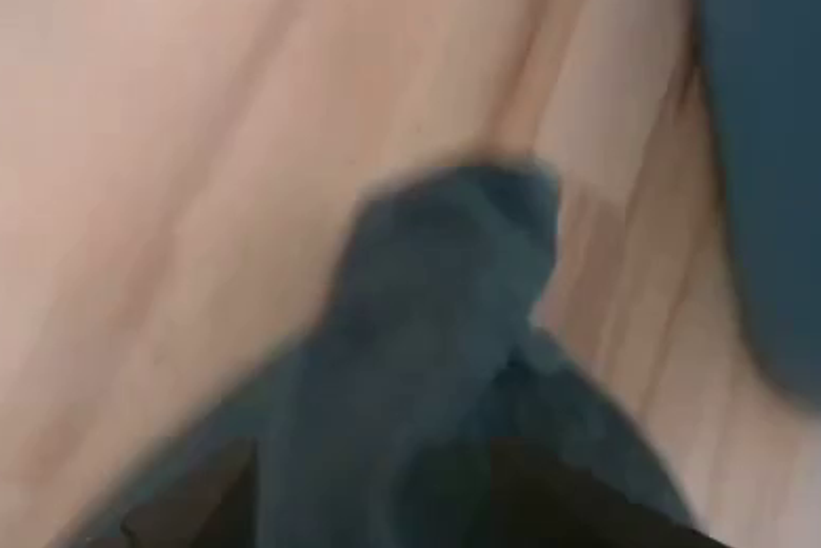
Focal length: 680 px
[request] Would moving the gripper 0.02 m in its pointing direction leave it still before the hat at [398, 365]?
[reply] yes
